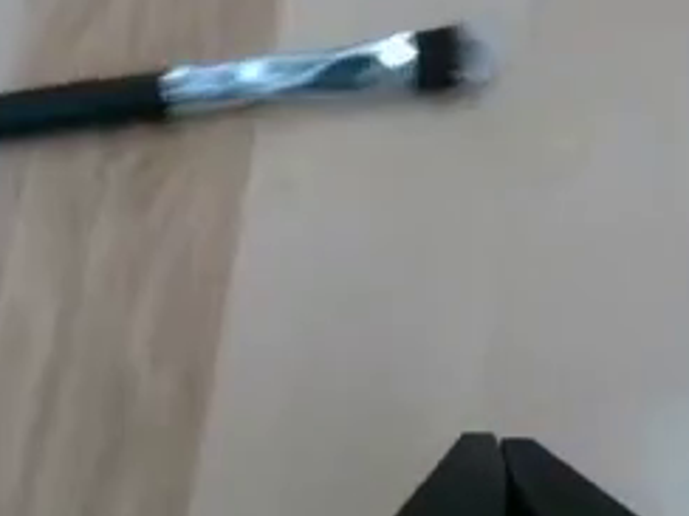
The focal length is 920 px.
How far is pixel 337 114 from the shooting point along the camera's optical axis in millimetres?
158

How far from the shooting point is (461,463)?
0.095 metres

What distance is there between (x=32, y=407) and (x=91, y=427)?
11mm

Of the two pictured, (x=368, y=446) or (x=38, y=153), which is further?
(x=38, y=153)

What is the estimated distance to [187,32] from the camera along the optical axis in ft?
0.546

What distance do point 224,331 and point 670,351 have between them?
0.071m

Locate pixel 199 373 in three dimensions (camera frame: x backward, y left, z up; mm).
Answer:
(-150, 23, -19)

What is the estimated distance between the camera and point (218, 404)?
14.8 cm

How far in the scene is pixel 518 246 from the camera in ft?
0.482

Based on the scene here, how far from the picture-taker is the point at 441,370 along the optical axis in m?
0.144

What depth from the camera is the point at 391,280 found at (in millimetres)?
149

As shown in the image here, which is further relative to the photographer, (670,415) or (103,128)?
(103,128)

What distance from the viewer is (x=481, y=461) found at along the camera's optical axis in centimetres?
9.5

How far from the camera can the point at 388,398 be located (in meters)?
0.144

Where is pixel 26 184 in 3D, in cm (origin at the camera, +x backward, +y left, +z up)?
(-16.4, 5.4, 1.2)

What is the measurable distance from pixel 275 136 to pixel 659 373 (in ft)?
0.243

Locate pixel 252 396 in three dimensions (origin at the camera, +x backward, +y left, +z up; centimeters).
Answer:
(-14.8, 1.4, -2.2)

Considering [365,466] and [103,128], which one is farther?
[103,128]

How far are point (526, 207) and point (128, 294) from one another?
0.220 ft

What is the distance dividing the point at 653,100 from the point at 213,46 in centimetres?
7.6

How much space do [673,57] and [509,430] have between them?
67mm
